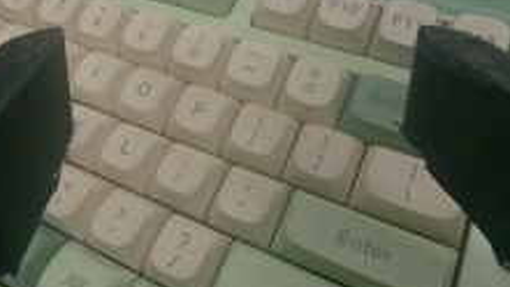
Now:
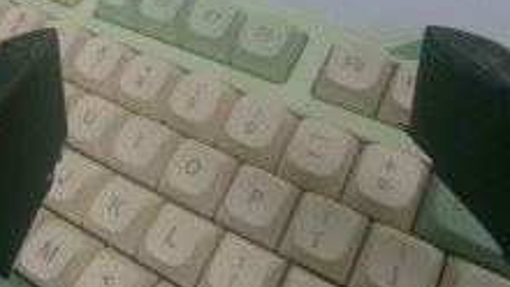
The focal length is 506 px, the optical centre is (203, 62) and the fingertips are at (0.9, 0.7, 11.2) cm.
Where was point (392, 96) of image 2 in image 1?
[319, 17]
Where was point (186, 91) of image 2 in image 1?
[137, 26]
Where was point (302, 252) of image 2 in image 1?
[240, 151]
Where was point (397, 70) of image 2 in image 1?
out of view
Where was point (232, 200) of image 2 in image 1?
[179, 113]
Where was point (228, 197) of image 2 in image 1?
[175, 111]
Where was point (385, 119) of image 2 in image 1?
[316, 39]
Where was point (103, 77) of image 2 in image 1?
[64, 21]
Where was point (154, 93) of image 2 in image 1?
[109, 31]
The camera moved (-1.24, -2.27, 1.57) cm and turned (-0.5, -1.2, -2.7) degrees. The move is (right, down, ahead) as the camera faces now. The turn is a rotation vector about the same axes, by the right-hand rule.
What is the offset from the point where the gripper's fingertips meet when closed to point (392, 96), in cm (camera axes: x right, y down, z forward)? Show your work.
In image 1: (319, 17)
Lens distortion: small
With the camera's turn undone = (319, 17) rotated by (0.5, 1.2, 2.7) degrees = (332, 18)
Disparity in y = 18 − 96 = -78 px
Pixels from centre = 18 − 62 = -44 px
Depth = (focal length × move down − pixels from centre × move ahead) ÷ disparity = (506 × (-2.27) − (-44) × 1.57) ÷ (-78) = (-1148.62 − (-69.08)) ÷ (-78) = -1079.54 ÷ (-78) = 13.8 cm
Right of the camera = (x − centre x) × depth ÷ focal length = (392 − 203) × 13.8 ÷ 506 = 5.2 cm
Down from the camera = (y − centre y) × depth ÷ focal length = (96 − 62) × 13.8 ÷ 506 = 0.9 cm
Offset = (right, down, depth) − fingertips = (5.2, 0.9, 13.8) − (0.9, 0.7, 11.2) = (4.3, 0.2, 2.6) cm
Between the fingers? no
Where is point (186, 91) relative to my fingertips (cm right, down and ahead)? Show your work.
In image 1: (137, 26)
Lens distortion: small
With the camera's turn undone = (137, 26) rotated by (0.5, 1.2, 2.7) degrees = (150, 19)
Disparity in y = 19 − 91 = -72 px
Pixels from centre = 19 − 62 = -43 px
Depth = (focal length × move down − pixels from centre × move ahead) ÷ disparity = (506 × (-2.27) − (-43) × 1.57) ÷ (-72) = (-1148.62 − (-67.51)) ÷ (-72) = -1081.11 ÷ (-72) = 15.0 cm
Right of the camera = (x − centre x) × depth ÷ focal length = (186 − 203) × 15.0 ÷ 506 = -0.5 cm
Down from the camera = (y − centre y) × depth ÷ focal length = (91 − 62) × 15.0 ÷ 506 = 0.9 cm
Offset = (right, down, depth) − fingertips = (-0.5, 0.9, 15.0) − (0.9, 0.7, 11.2) = (-1.4, 0.2, 3.8) cm
Between the fingers? no
